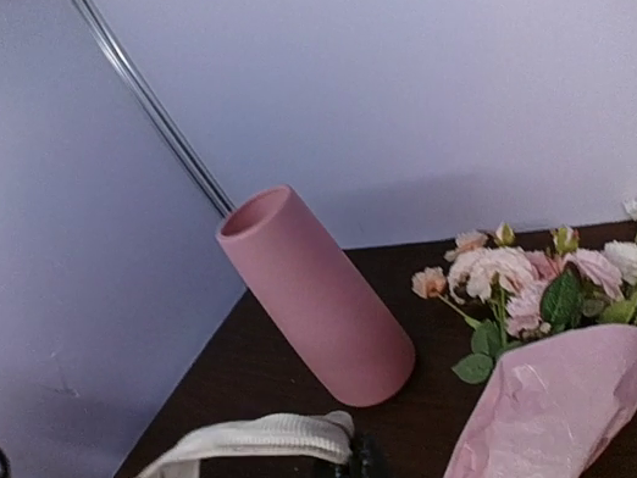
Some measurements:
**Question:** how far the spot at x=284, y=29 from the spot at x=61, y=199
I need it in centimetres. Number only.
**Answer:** 49.3

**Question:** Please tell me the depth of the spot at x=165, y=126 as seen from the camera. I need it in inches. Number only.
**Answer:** 32.0

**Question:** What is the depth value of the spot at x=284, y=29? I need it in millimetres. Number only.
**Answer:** 550

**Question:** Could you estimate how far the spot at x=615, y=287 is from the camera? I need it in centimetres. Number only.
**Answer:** 32.4

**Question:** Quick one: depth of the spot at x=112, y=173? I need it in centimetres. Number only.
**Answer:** 73.7

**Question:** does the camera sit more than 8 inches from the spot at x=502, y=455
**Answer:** yes

